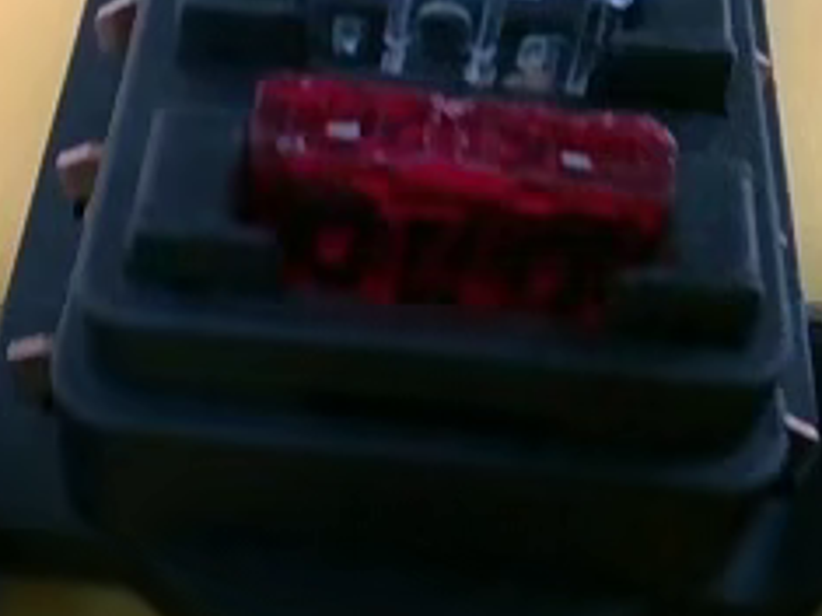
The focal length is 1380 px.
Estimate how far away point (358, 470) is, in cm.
7.6
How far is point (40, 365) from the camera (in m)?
0.085
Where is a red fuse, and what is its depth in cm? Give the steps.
Position in the image: (397, 194)
Opposite edges: (251, 175), (664, 227)
Apparent size = √((664 − 251)² + (227 − 175)²) = 416 px
Real size ≈ 2.2 cm
Depth = focal length × real size ÷ apparent size = 1380 × 2.2 ÷ 416 = 7.3 cm
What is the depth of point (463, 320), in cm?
7.6
